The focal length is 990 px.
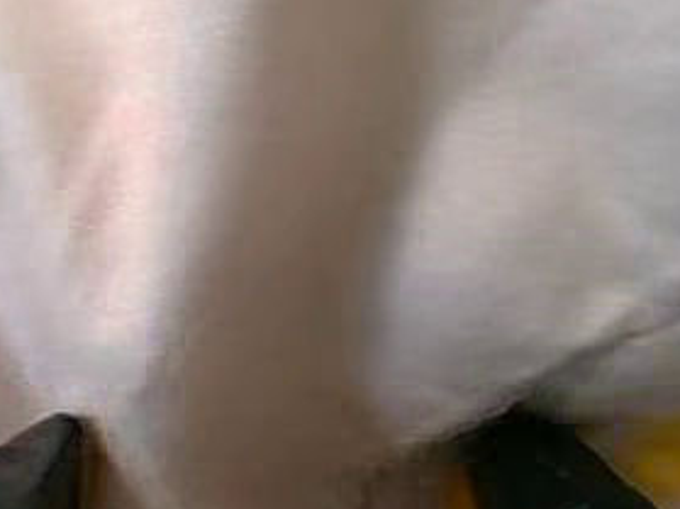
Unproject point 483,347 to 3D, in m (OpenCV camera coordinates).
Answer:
(0.011, 0.007, 0.079)

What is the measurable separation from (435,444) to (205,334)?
0.095ft

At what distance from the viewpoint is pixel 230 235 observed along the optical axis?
0.237ft

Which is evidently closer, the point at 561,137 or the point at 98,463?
the point at 561,137

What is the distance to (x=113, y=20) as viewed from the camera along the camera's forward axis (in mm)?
74

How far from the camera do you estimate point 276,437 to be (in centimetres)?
8.7

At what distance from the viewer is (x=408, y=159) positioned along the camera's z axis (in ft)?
0.238

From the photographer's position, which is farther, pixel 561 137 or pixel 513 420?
pixel 513 420

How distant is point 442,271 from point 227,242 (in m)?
0.016

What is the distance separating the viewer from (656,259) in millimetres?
72

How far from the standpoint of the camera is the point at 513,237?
7.3 cm

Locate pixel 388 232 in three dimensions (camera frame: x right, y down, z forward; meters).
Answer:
(0.003, -0.001, 0.074)

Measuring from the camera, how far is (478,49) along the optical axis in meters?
0.071

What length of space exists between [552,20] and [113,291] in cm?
3.8

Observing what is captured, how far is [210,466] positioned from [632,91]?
46 mm

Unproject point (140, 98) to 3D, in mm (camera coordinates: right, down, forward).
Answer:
(-15, -11, 73)

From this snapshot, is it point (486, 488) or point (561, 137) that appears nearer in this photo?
point (561, 137)

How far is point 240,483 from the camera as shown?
8.9cm

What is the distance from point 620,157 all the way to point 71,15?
1.65 inches

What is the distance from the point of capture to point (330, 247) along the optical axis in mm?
75

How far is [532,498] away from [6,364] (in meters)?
0.053
